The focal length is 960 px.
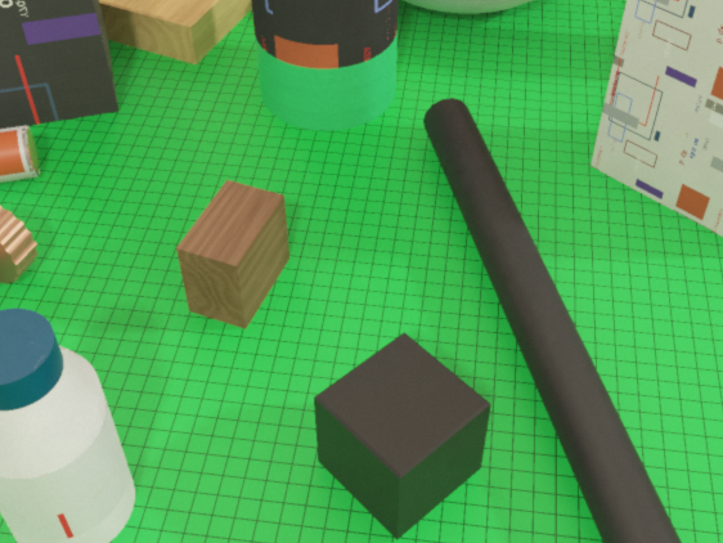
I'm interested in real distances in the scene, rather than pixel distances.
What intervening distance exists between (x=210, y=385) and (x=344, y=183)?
5.36 inches

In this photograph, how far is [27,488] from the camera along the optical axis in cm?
31.3

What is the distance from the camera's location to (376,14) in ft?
1.561

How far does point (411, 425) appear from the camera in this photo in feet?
1.100

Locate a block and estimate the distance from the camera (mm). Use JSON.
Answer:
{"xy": [400, 432], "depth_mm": 333}

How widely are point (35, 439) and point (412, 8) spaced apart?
1.279 feet

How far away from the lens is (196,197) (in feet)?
1.578

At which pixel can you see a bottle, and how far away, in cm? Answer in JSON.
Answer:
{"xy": [44, 438], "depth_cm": 30.2}

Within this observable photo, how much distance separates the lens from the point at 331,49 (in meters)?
0.478

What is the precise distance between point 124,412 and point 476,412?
147 millimetres

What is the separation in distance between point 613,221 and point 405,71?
0.518ft

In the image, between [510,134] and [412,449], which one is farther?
[510,134]

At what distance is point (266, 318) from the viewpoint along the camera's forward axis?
1.401 ft

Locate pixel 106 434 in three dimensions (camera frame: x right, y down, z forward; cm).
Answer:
(-8.6, 5.5, 32.7)

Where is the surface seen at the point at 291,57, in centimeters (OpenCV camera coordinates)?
(-3.5, -10.8, 48.6)

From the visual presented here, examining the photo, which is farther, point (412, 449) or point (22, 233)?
point (22, 233)

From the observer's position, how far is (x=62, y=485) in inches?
12.51

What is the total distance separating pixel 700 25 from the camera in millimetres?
405
